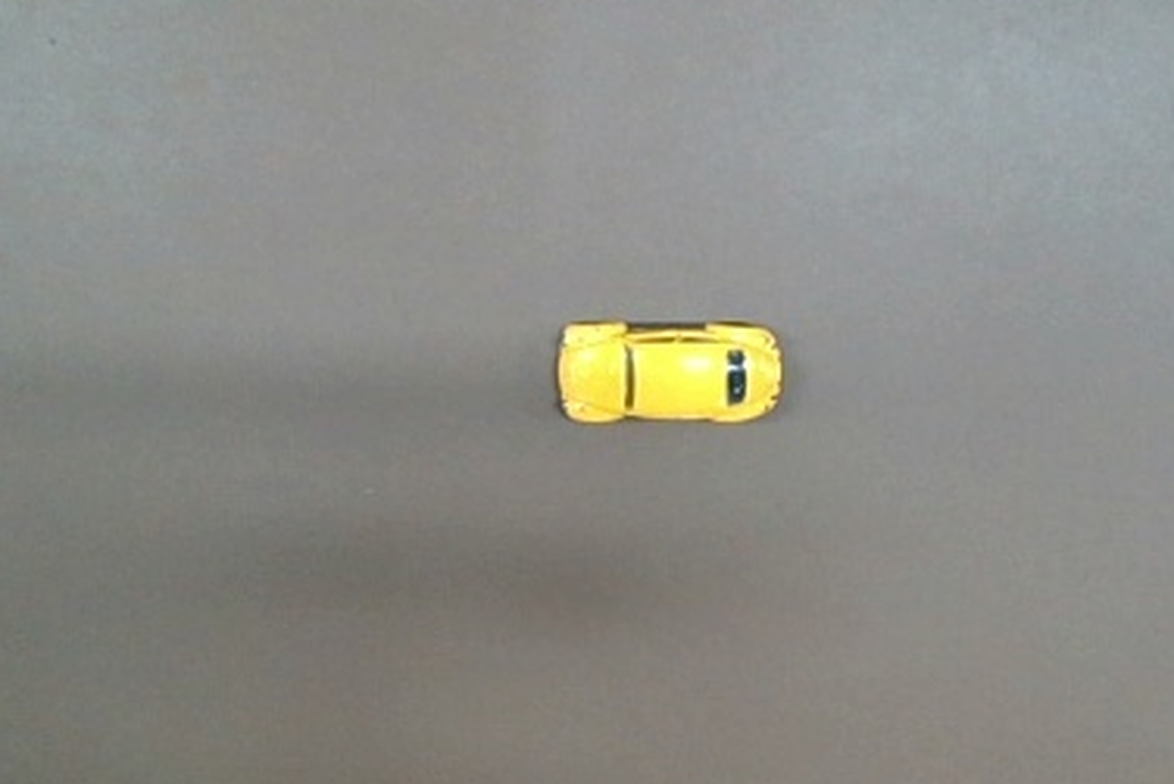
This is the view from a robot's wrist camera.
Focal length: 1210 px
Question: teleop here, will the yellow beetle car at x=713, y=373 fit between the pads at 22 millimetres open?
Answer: no

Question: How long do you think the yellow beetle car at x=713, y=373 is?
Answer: 10.3 centimetres

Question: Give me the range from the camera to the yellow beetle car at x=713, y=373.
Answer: 55.4 centimetres

